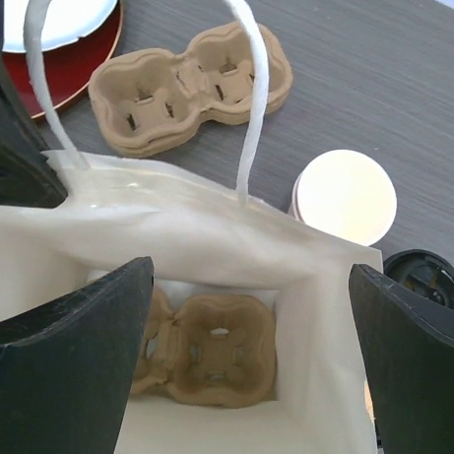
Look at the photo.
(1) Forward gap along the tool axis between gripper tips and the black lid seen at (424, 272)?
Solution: roughly 9.9 cm
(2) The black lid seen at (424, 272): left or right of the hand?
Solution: right
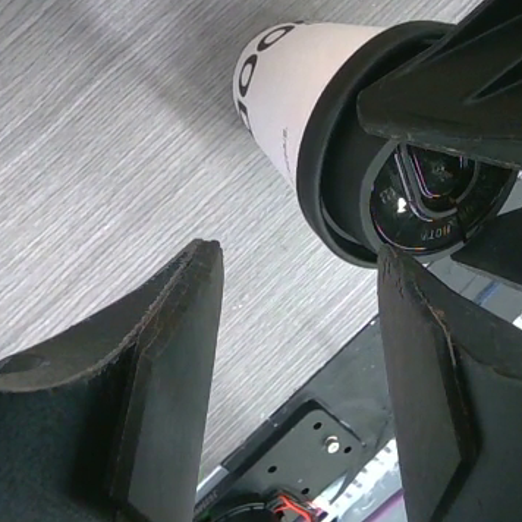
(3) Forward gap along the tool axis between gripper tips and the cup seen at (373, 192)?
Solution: roughly 3.0 cm
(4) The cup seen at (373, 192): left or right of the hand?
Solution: right
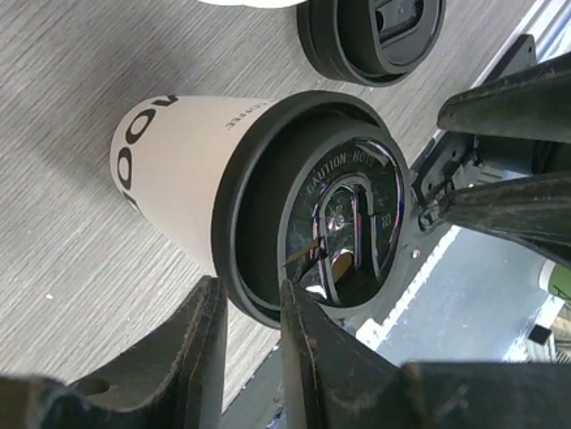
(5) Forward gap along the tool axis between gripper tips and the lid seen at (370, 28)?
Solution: roughly 17.6 cm
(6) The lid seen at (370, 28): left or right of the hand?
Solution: right
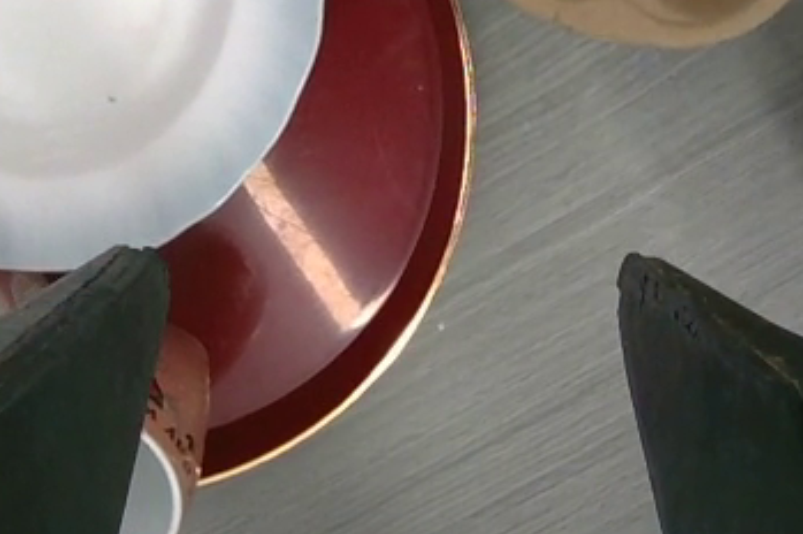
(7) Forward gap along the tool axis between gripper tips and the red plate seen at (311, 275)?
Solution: roughly 10.9 cm
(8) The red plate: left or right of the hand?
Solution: left
